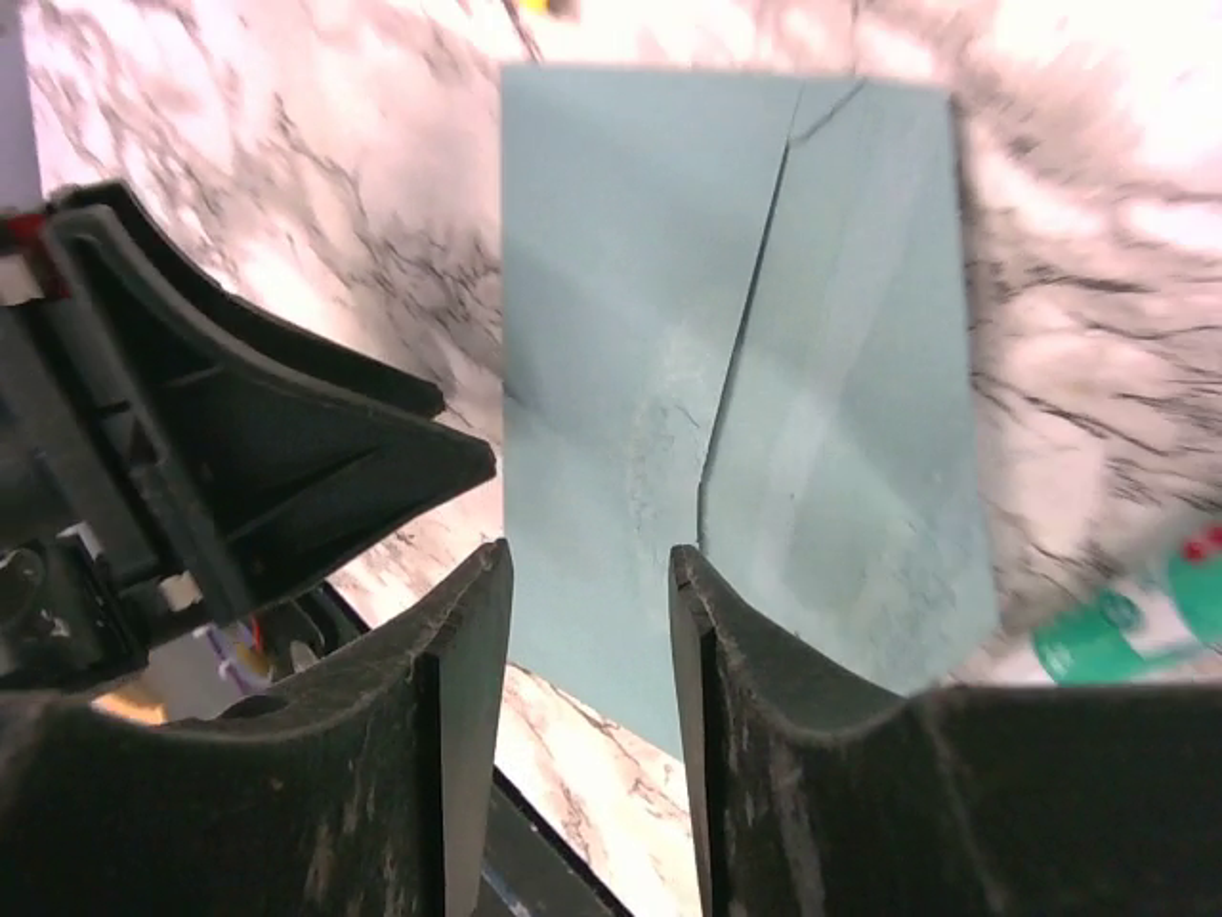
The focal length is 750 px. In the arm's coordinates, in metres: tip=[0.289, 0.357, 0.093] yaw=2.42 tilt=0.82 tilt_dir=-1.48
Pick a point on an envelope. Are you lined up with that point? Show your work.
Envelope: at (736, 314)
Going straight down, the gripper lands at: (770, 456)
Gap right in the image: about -0.011 m
Gap up in the image: about 0.038 m
Image right, in the arm's axes = (cos(yaw), sin(yaw)) = (cos(2.42), sin(2.42)) = (-0.751, 0.661)
Image up, in the arm's axes = (-sin(yaw), cos(yaw)) = (-0.661, -0.751)
Move = gap right * image right + gap up * image up = -0.011 * (-0.751, 0.661) + 0.038 * (-0.661, -0.751) = (-0.017, -0.036) m
Target = tip + move = (0.289, 0.357) + (-0.017, -0.036) = (0.272, 0.321) m
Distance to move = sqrt((-0.017)^2 + (-0.036)^2) = 0.040 m
Lined up (within 0.02 m)? 0.040 >= 0.02, so no
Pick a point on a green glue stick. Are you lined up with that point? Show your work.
Green glue stick: at (1156, 616)
Going straight down, the gripper lands at: (770, 456)
Gap right in the image: about 0.092 m
Gap up in the image: about -0.009 m
Image right, in the arm's axes = (cos(yaw), sin(yaw)) = (cos(2.42), sin(2.42)) = (-0.751, 0.661)
Image up, in the arm's axes = (-sin(yaw), cos(yaw)) = (-0.661, -0.751)
Move = gap right * image right + gap up * image up = 0.092 * (-0.751, 0.661) + (-0.009) * (-0.661, -0.751) = (-0.063, 0.068) m
Target = tip + move = (0.289, 0.357) + (-0.063, 0.068) = (0.226, 0.425) m
Distance to move = sqrt((-0.063)^2 + 0.068^2) = 0.093 m
Lined up (within 0.02 m)? 0.093 >= 0.02, so no
